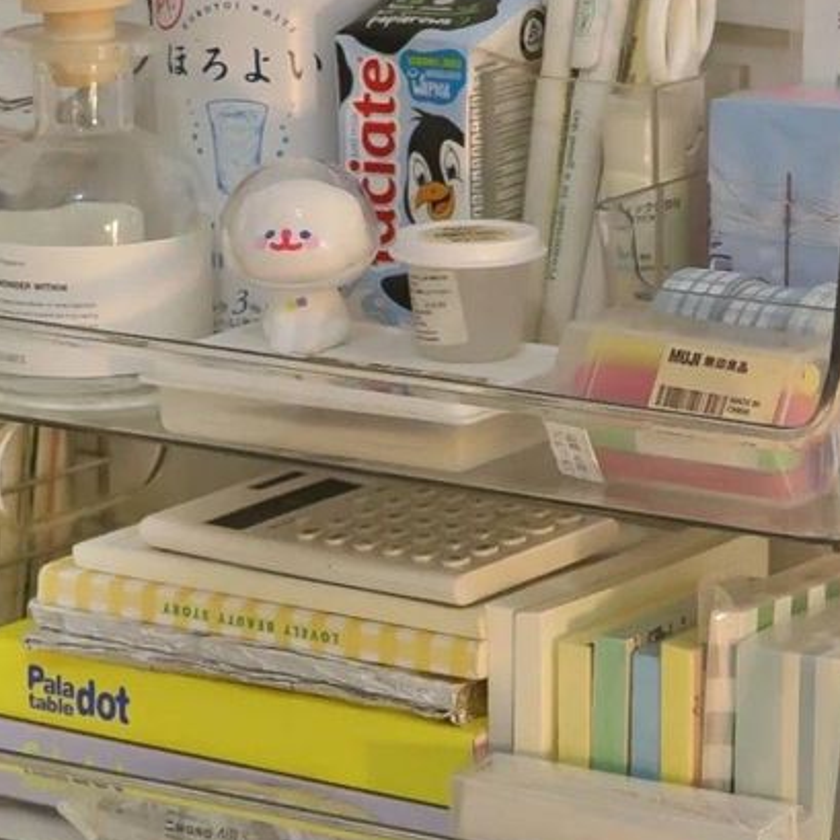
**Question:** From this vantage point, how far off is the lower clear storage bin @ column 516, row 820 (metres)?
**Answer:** 1.21

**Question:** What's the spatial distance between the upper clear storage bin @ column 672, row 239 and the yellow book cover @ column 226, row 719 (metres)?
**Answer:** 0.19

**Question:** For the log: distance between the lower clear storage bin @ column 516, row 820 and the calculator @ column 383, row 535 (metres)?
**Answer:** 0.11

